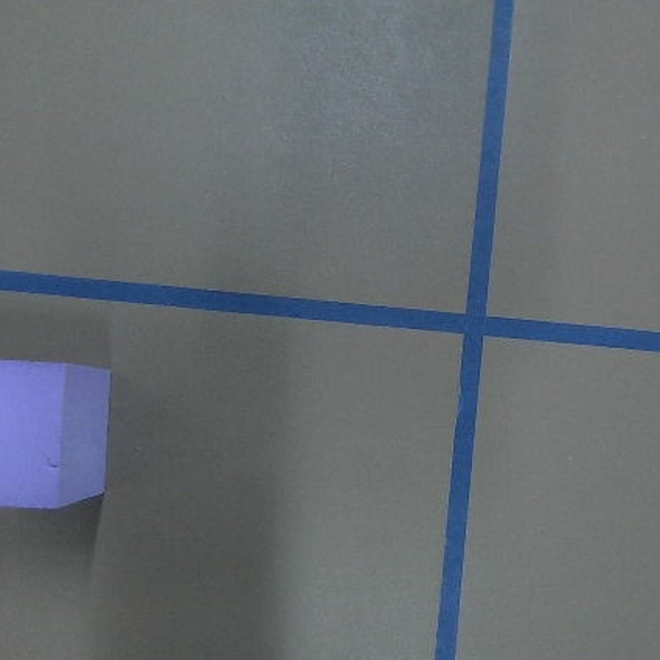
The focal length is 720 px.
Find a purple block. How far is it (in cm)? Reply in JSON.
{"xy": [6, 430], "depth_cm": 29.5}
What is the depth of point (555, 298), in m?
0.362
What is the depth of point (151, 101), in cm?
36.3
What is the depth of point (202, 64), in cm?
36.4
